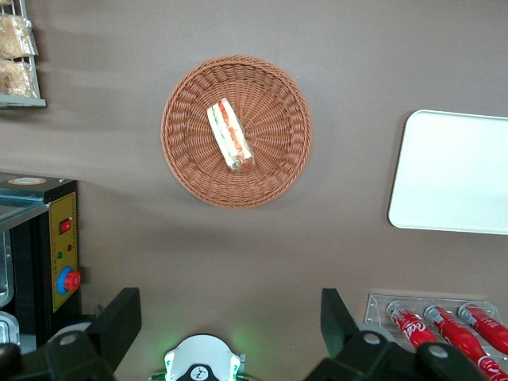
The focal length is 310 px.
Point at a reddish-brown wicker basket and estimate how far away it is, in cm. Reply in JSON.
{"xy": [182, 159], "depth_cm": 63.1}
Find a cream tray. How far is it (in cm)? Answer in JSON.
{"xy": [452, 171], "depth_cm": 69.4}
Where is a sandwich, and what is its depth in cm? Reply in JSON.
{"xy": [230, 135], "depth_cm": 55.6}
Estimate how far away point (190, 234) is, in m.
0.702
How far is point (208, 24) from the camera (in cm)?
60.1
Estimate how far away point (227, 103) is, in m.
0.591
